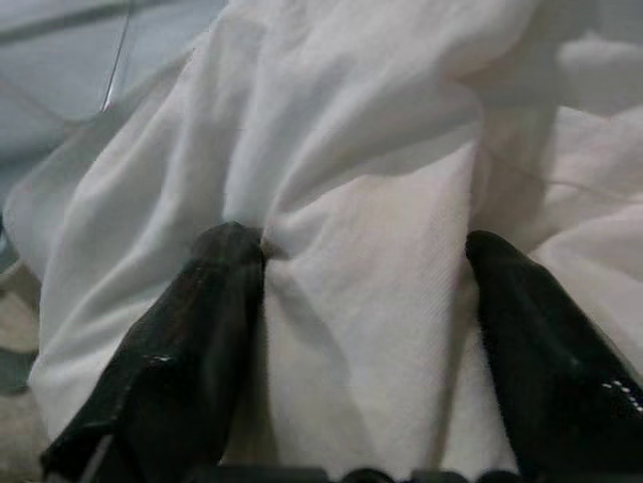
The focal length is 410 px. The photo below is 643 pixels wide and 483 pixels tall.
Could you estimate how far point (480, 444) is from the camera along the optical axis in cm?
6.6

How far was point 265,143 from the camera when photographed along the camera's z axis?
97 millimetres

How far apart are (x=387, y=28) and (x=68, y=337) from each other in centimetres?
10.7

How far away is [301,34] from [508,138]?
5.3cm

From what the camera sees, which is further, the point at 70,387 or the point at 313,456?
the point at 70,387

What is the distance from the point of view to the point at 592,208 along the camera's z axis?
0.096 metres

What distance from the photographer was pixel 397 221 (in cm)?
8.0

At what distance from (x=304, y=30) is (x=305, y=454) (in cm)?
8.6

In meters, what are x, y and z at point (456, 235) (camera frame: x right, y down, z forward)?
(0.025, 0.000, 0.077)

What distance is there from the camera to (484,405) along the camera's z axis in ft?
0.225

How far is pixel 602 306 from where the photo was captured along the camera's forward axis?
8.1 centimetres

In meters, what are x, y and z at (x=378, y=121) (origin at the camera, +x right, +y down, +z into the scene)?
(0.012, -0.024, 0.085)

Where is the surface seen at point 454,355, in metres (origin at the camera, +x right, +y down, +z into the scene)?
(0.023, 0.021, 0.071)

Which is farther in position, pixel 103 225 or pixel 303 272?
pixel 103 225

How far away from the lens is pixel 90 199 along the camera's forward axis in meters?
0.107

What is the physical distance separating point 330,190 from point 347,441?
4.8 cm

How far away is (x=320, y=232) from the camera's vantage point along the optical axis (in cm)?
8.4

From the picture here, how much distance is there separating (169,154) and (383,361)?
0.245 feet

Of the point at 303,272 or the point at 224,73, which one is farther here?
the point at 224,73

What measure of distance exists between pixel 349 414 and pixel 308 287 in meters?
0.024

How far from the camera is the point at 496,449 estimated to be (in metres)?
0.065
